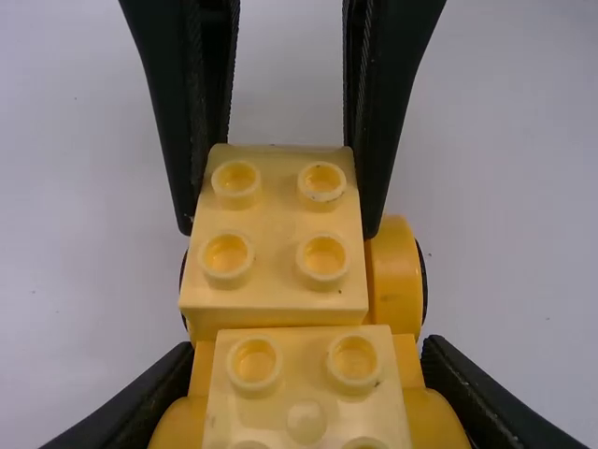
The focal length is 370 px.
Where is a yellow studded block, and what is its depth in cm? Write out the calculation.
Pixel: (305, 393)
Edges: (210, 387), (401, 387)
Apparent size = 401 - 210 = 191 px
True size ≈ 3.1 cm
Distance = focal length · true size / apparent size = 370 · 3.1 / 191 = 6.0 cm
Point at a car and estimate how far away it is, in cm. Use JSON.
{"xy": [394, 280], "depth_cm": 8.1}
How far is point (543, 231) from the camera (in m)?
0.129
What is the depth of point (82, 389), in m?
0.100
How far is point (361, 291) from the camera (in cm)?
6.4
